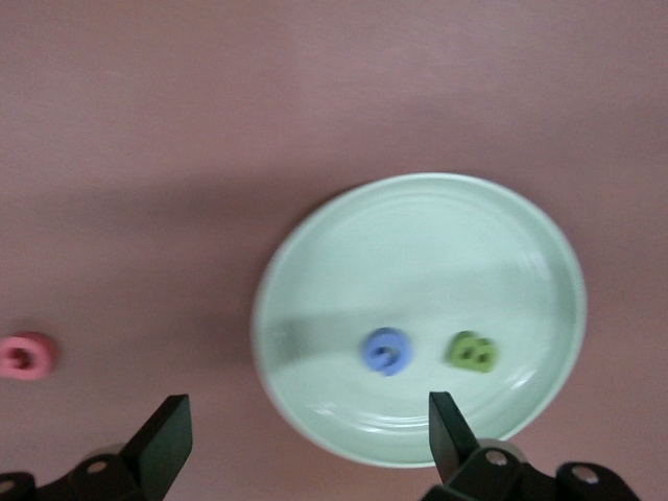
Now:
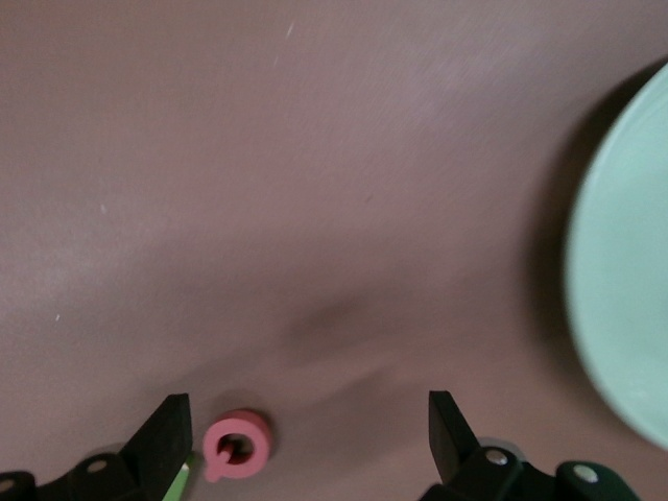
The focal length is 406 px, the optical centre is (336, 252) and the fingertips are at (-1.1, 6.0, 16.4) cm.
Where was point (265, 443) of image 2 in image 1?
[46, 360]
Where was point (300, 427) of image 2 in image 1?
[83, 354]
